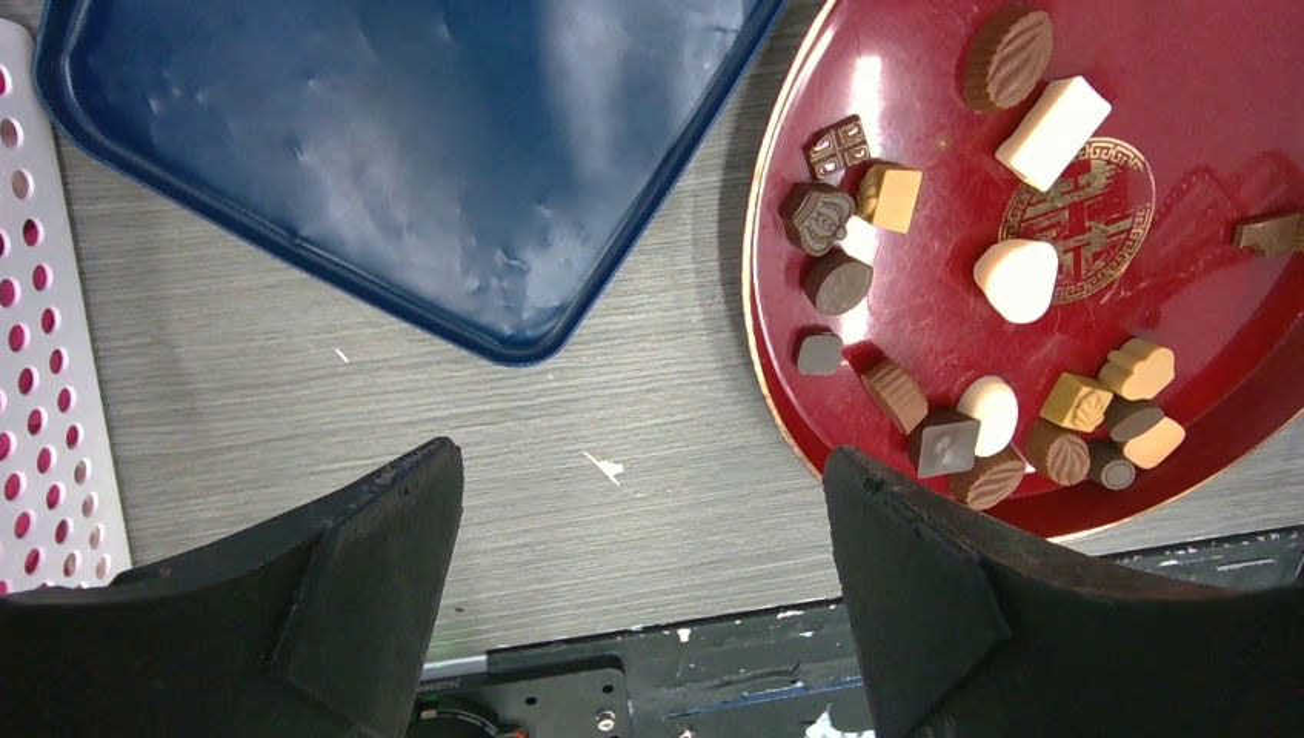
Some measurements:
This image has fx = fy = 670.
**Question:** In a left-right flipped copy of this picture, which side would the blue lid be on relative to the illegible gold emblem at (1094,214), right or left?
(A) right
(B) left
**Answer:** (A) right

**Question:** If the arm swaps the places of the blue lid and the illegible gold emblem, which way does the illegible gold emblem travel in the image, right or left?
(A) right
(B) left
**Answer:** (B) left

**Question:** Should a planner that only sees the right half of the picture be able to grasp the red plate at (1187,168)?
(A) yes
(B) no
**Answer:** (A) yes

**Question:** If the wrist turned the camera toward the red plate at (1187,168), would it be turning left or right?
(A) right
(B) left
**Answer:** (A) right

